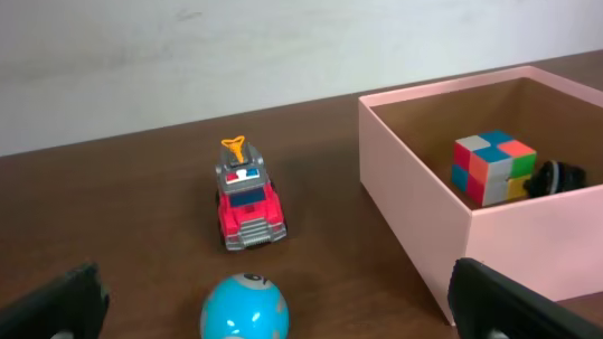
(1) Hey, the gripper's getting a bit close to the cube at pixel [495, 160] — which way should it scoot sideways to back off?
Solution: left
(2) Select the object closer to the gripper's fingertips: the toy truck or the blue ball.
Solution: the blue ball
(3) to bring the blue ball to the cube at pixel [495, 160], closer to camera or farther from camera?
Solution: farther
(4) If the robot picked up the cube at pixel [495, 160], which way would it have to carry it in the image to reach the blue ball, down or up?
Solution: down
